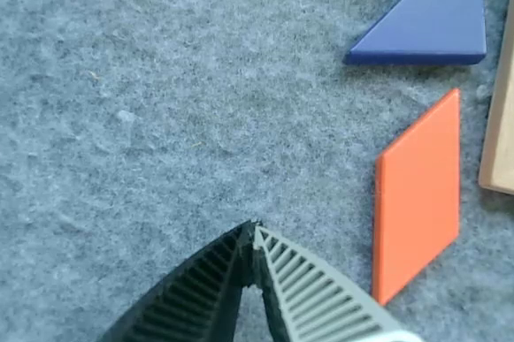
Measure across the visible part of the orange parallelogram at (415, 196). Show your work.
Physical size ≈ 2.6 cm
Edge pixels: (375, 196), (459, 196)
Apparent size = 459 - 375 = 84 px
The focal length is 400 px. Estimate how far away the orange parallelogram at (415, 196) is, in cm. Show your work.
Depth = focal length × physical size / apparent size = 400 × 2.6 / 84 = 12.4 cm
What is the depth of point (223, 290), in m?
0.098
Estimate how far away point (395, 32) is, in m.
0.131
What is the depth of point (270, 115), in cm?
13.8
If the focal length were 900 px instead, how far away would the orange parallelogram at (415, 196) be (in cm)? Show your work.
Depth = focal length × physical size / apparent size = 900 × 2.6 / 84 = 27.9 cm
